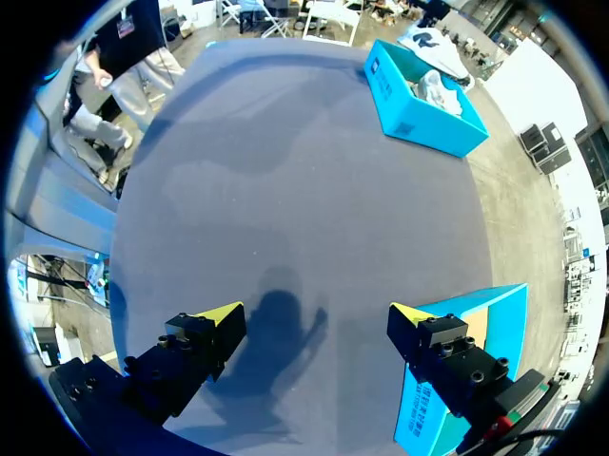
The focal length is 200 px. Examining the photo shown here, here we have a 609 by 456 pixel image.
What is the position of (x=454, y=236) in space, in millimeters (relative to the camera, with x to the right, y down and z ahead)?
(334, 6, 410)

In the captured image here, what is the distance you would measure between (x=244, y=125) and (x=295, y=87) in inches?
7.73

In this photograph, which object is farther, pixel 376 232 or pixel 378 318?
pixel 376 232

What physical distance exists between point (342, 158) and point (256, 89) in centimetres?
31.6

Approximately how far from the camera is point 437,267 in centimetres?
38.0

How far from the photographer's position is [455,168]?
472 millimetres

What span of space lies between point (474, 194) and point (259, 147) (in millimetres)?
608

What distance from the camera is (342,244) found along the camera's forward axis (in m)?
0.356

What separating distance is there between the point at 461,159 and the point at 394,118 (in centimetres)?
30.8

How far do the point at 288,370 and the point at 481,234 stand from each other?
1.944ft

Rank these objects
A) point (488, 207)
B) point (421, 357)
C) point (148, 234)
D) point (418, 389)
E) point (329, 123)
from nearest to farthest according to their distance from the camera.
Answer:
point (421, 357)
point (418, 389)
point (148, 234)
point (329, 123)
point (488, 207)

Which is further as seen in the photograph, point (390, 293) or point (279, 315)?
point (390, 293)

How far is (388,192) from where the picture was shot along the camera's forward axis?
15.79 inches

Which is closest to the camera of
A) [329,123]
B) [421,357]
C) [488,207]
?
[421,357]

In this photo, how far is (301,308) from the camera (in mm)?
317

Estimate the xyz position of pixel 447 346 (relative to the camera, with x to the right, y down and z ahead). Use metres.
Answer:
(0.055, 0.048, 0.062)

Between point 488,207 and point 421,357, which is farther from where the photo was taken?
point 488,207

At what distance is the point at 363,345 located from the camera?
12.47 inches

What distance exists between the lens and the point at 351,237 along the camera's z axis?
362 millimetres

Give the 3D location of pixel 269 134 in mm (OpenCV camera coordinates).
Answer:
(-104, -215, 388)

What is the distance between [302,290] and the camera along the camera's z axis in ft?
1.067

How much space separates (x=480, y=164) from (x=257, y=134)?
0.734m

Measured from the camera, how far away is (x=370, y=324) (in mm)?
329
